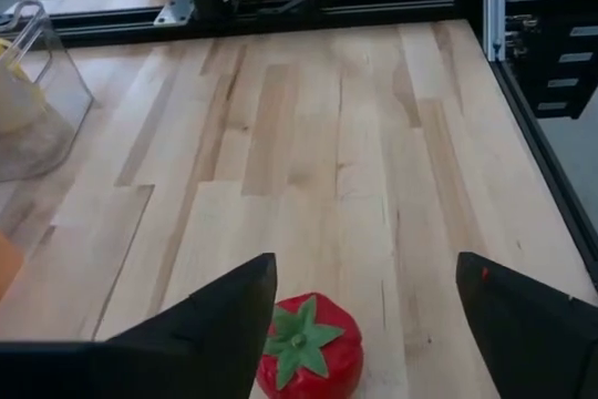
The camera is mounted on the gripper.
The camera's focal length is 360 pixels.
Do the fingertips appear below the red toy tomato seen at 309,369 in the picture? no
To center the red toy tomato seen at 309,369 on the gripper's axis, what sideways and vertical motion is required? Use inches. left 0.9, then down 3.3
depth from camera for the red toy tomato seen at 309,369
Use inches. 7.1
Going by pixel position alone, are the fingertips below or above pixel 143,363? above
